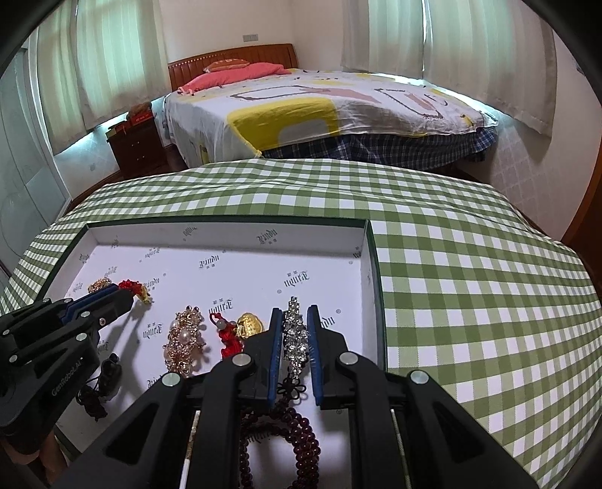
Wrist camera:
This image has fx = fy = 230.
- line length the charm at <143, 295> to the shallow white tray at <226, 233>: 9 cm.
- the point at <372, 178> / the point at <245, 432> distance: 33 cm.
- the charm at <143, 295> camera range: 16 cm.
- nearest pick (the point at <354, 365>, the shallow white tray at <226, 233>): The point at <354, 365>.
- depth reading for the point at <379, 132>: 47 cm.
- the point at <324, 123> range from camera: 39 cm.
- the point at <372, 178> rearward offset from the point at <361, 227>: 15 cm.
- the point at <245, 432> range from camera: 10 cm.
